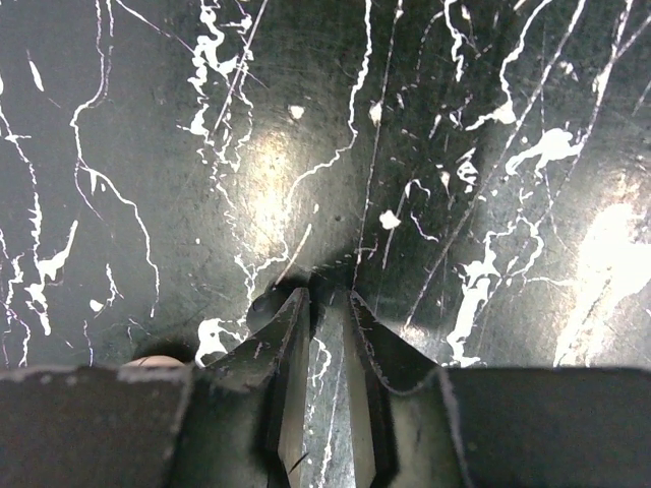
Pick the nearer of pixel (50, 88) and pixel (93, 275).
pixel (50, 88)

closest to cam between pixel (371, 294) and pixel (385, 84)?
pixel (385, 84)

Compute the depth of pixel (568, 331) in camera coordinates. (in millimeters)
140

what is distance of pixel (426, 166) to the camera
(in millimeters)
132

Depth of pixel (154, 205) from the viewer? (in millimeters)
157

Judging from the image, how far is pixel (385, 84) from pixel (154, 205)? (in millimeters)
98

Please give distance of pixel (50, 88) from pixel (93, 275). (in millimeters)
76

